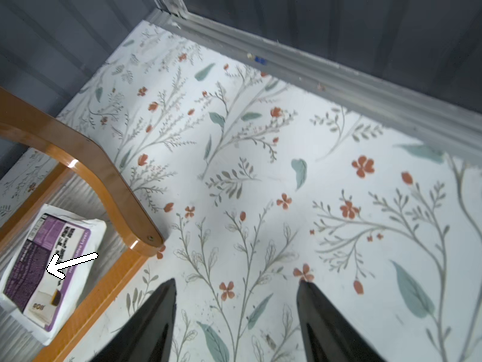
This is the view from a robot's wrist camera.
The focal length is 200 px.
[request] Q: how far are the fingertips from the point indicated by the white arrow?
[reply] ~21.0 cm
